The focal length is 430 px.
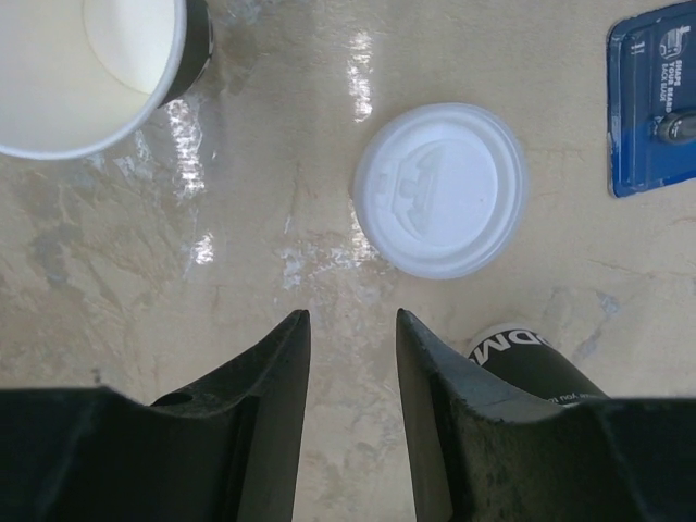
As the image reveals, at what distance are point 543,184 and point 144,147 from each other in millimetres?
239

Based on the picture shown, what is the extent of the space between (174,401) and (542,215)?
10.26 inches

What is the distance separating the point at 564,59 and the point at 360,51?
115mm

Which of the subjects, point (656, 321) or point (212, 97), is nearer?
point (212, 97)

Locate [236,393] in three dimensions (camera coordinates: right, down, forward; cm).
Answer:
(-2.2, 2.3, 7.7)

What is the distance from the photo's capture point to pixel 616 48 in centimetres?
23.6

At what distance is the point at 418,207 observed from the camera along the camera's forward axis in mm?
237

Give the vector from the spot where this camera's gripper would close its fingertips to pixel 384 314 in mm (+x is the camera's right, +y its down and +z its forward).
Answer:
(21, 15, 148)

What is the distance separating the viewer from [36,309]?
272 millimetres

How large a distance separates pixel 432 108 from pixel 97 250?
214mm

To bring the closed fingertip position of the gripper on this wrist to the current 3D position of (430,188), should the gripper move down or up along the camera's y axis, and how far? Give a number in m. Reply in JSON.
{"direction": "up", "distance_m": 0.061}

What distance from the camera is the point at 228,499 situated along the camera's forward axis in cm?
6.2

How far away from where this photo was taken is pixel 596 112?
25.2 centimetres

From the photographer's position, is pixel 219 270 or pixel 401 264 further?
pixel 219 270

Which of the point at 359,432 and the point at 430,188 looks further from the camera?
the point at 359,432

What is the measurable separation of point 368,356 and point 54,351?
214mm

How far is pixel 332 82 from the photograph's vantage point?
232mm

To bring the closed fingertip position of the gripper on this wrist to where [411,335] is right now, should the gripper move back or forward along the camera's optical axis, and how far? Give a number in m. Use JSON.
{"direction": "back", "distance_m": 0.034}

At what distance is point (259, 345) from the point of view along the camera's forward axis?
10.8cm

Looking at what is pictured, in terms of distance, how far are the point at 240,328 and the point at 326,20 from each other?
7.68 inches

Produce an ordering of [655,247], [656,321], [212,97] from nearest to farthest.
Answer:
[212,97] < [655,247] < [656,321]

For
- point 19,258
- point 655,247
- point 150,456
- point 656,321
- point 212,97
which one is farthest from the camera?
point 656,321

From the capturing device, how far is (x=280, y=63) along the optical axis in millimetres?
226

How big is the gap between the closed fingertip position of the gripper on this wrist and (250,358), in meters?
0.06

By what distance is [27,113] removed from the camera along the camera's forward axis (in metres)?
0.15

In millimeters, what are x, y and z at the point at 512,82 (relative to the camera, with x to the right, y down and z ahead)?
(88, -105, 241)

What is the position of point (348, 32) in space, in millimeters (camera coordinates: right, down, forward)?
(-4, -123, 223)
